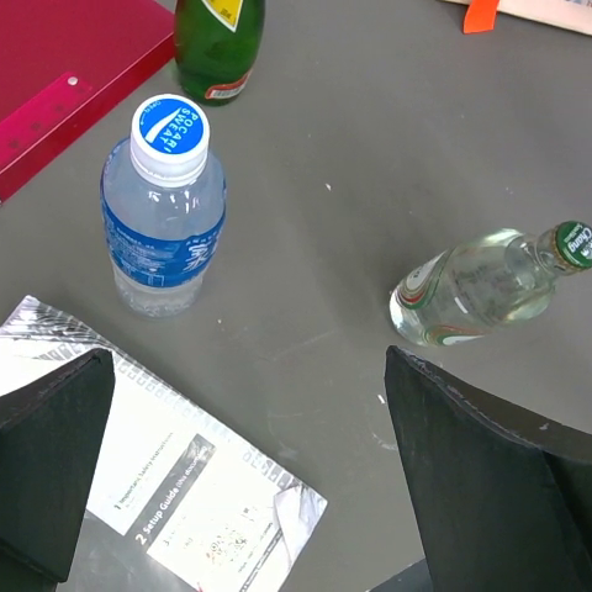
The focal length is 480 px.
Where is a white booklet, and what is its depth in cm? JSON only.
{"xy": [193, 511], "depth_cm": 32.7}
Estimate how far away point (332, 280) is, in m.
0.40
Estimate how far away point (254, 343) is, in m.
0.38
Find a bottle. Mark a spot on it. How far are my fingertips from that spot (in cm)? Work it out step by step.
Where the fingertips would meet: at (247, 359), depth: about 14.9 cm
Bottle: at (493, 283), depth: about 28.5 cm
Ahead = object depth - fingertip depth = 28.5 - 14.9 = 13.6 cm
Right of the fingertips: about 14.8 cm
Down from the fingertips: about -2.7 cm
Distance = sqrt(ahead^2 + right^2 + down^2) = sqrt(13.6^2 + 14.8^2 + (-2.7)^2) = 20.3 cm
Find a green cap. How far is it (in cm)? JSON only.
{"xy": [576, 241], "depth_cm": 24.7}
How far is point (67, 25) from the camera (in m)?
0.41
